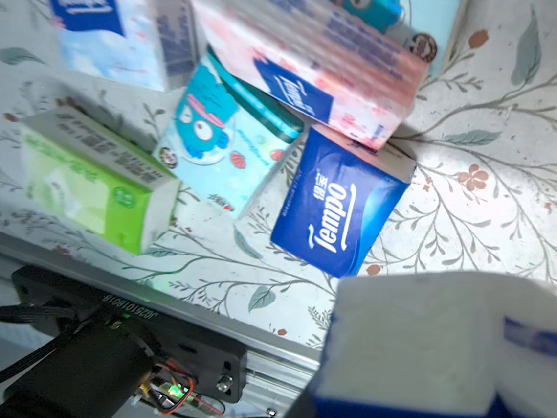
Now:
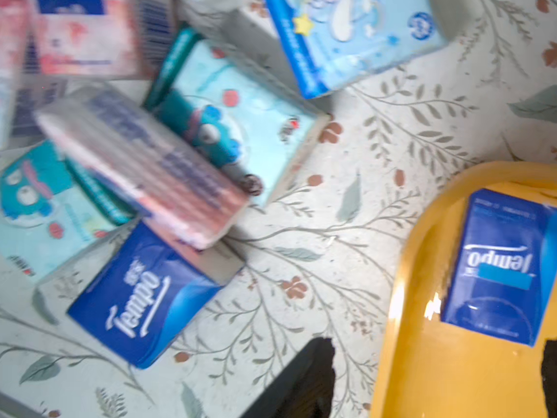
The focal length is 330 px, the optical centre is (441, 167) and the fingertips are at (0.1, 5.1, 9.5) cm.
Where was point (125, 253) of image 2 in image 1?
[306, 168]
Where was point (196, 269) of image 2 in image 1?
[379, 171]
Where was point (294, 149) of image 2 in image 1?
out of view
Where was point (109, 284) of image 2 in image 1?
[301, 203]
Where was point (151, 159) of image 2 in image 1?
[316, 30]
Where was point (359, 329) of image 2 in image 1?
[555, 210]
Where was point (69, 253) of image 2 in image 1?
[256, 181]
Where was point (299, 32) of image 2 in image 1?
out of view
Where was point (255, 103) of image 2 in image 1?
out of view
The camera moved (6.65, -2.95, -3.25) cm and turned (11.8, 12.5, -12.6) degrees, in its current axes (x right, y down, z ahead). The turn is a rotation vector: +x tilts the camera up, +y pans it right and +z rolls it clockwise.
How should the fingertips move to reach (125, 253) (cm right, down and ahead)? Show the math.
In image 1: (306, 168)
Lens distortion: small
Corrected for the turn = (306, 168) rotated by (-11.8, -12.5, 12.6) degrees = (205, 198)
Shift in x = 205 - 125 = 80 px
Pixels from centre = 205 - 441 = -236 px
Depth = (focal length * move right - pixels from centre * move ahead) / shift = (330 * 6.65 - (-236) * (-3.25)) / 80 = (2194.5 - 767) / 80 = 1427.5 / 80 = 17.8 cm
Right of the camera ≈ -17.1 cm
Down from the camera ≈ 4.4 cm
From the fingertips = (right, down, depth) - fingertips = (-17.1, 4.4, 17.8) - (0.1, 5.1, 9.5) = (-17.2, -0.7, 8.3) cm
If I closed now, would that point be between the fingertips? no
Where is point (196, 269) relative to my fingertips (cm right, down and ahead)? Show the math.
In image 1: (379, 171)
Lens distortion: small
Corrected for the turn = (379, 171) rotated by (-11.8, -12.5, 12.6) degrees = (291, 219)
Shift in x = 291 - 196 = 95 px
Pixels from centre = 291 - 441 = -150 px
Depth = (focal length * move right - pixels from centre * move ahead) / shift = (330 * 6.65 - (-150) * (-3.25)) / 95 = (2194.5 - 487.5) / 95 = 1707 / 95 = 18.0 cm
Right of the camera ≈ -13.4 cm
Down from the camera ≈ 5.2 cm
From the fingertips = (right, down, depth) - fingertips = (-13.4, 5.2, 18.0) - (0.1, 5.1, 9.5) = (-13.5, 0.1, 8.5) cm
If I closed now, would that point be between the fingertips? no
